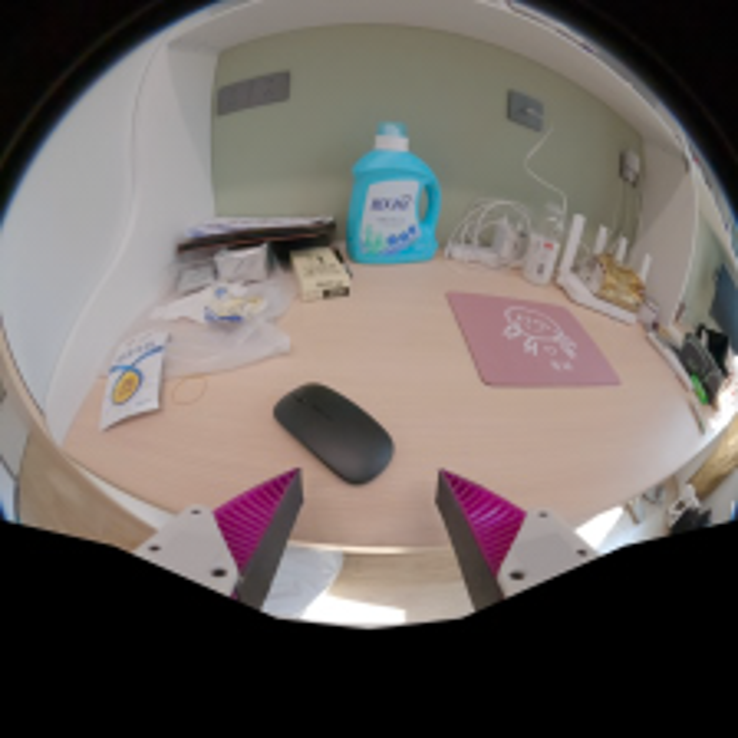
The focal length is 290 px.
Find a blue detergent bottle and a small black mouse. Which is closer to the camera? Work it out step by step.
Blue detergent bottle: pixel (387, 225), depth ≈ 46.4 cm
Small black mouse: pixel (347, 439), depth ≈ 21.9 cm
Comparison: 21.9 < 46.4
Answer: small black mouse
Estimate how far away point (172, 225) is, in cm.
40.4
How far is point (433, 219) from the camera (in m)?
0.505
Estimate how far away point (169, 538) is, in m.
0.069
